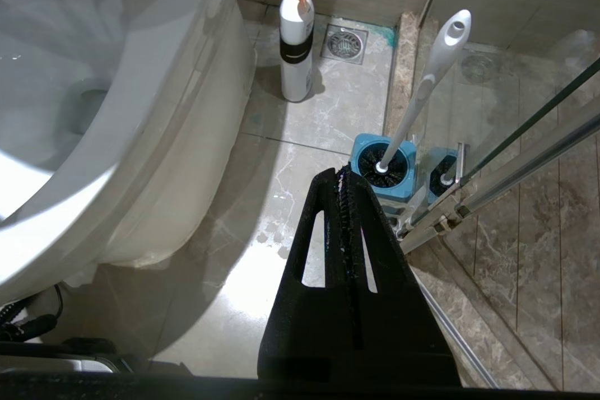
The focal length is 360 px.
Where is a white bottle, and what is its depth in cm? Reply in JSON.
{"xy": [296, 49], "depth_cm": 64.8}
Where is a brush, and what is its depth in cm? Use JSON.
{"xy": [424, 80], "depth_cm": 38.0}
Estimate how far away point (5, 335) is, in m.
0.491
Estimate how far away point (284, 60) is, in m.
0.683
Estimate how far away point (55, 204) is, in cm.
29.5
